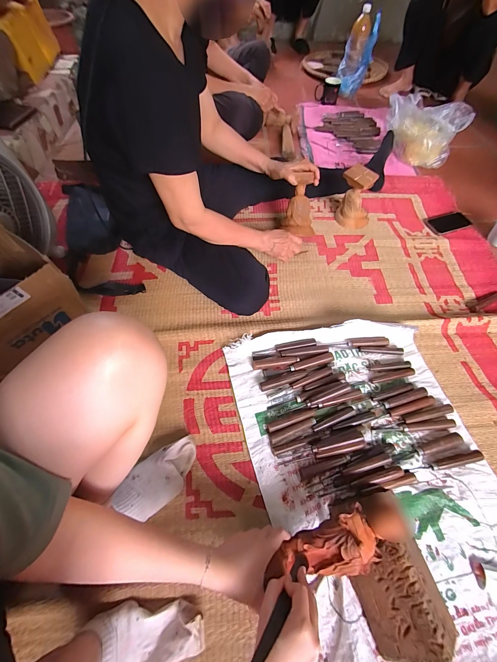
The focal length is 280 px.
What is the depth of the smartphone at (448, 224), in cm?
97.3
